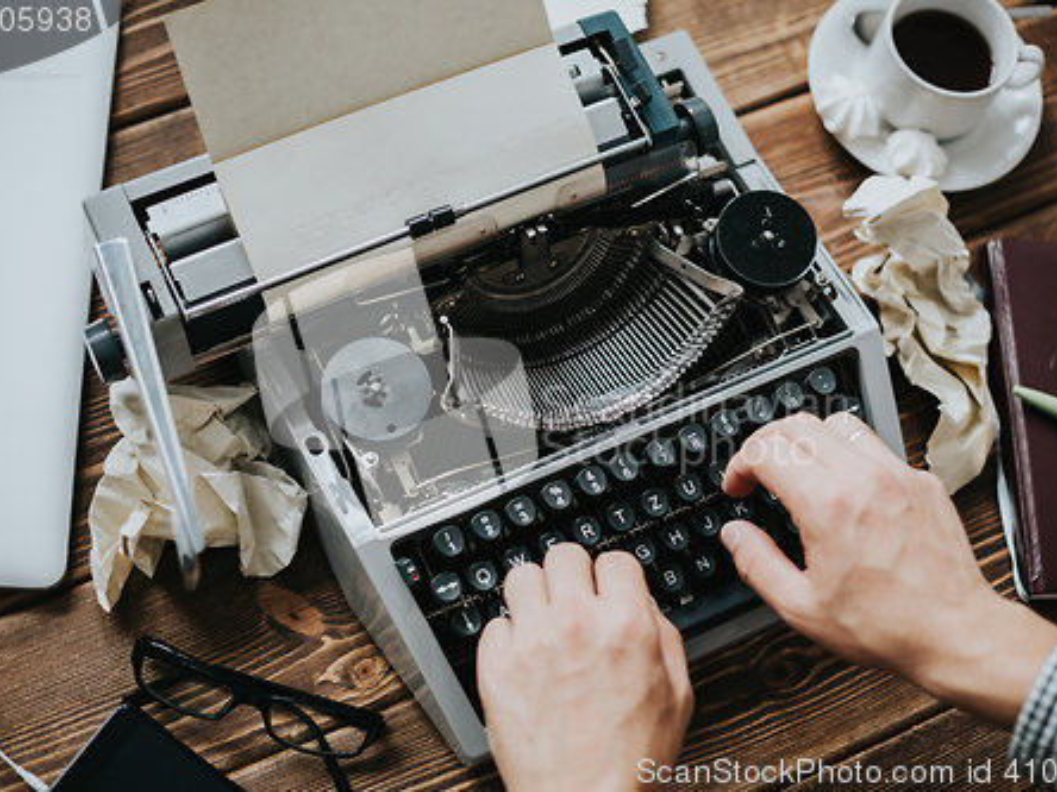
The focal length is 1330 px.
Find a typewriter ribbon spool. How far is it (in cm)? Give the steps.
Position in the image: (765, 241)
Edges: (720, 220), (810, 262)
Span in the image = sqrt((810 - 720)^2 + (262 - 220)^2) = 99 px
Actual span ≈ 5.2 cm
Depth = focal length * actual span / span in the image = 1330 * 5.2 / 99 = 69.9 cm
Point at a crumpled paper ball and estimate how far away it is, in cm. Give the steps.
Position in the image: (929, 315)
Edges: (889, 177), (974, 476)
Span in the image = sqrt((974 - 889)^2 + (476 - 177)^2) = 311 px
Actual span ≈ 18.2 cm
Depth = focal length * actual span / span in the image = 1330 * 18.2 / 311 = 77.8 cm
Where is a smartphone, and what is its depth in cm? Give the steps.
Position in the image: (139, 759)
Edges: (72, 759), (244, 790)
Span in the image = sqrt((244 - 72)^2 + (790 - 759)^2) = 175 px
Actual span ≈ 9.1 cm
Depth = focal length * actual span / span in the image = 1330 * 9.1 / 175 = 69.2 cm
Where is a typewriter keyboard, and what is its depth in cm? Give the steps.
Position in the image: (627, 519)
Edges: (422, 605), (860, 415)
Span in the image = sqrt((860 - 422)^2 + (605 - 415)^2) = 477 px
Actual span ≈ 25.2 cm
Depth = focal length * actual span / span in the image = 1330 * 25.2 / 477 = 70.3 cm
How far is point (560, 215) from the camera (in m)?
0.68
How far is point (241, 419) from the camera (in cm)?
75.6
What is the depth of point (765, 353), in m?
0.72
